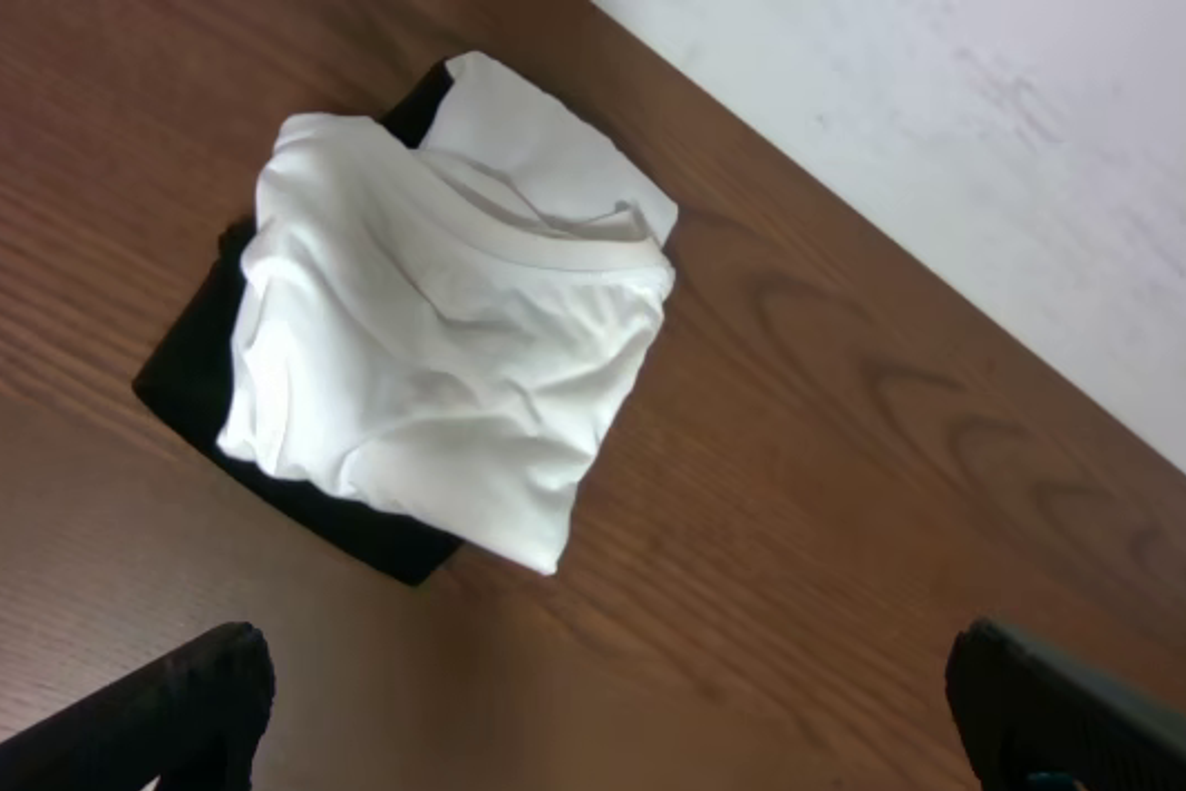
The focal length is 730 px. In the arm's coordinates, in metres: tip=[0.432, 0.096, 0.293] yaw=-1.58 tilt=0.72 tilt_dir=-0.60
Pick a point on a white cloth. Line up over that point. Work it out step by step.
White cloth: at (446, 324)
Where the gripper would land: (348, 533)
Error right in the picture ≈ 0.029 m
Error up in the picture ≈ 0.095 m
Picture right, in the arm's axes = (cos(yaw), sin(yaw)) = (cos(-1.58), sin(-1.58)) = (-0.009, -1.000)
Picture up, in the arm's axes = (-sin(yaw), cos(yaw)) = (1.000, -0.009)
Move = error right * picture right + error up * picture up = 0.029 * (-0.009, -1.000) + 0.095 * (1.000, -0.009) = (0.095, -0.030) m
Target = tip + move = (0.432, 0.096) + (0.095, -0.030) = (0.527, 0.066) m
Distance to move = sqrt(0.095^2 + (-0.030)^2) = 0.100 m
Already lined up (within 0.02 m)? 0.100 >= 0.02, so no
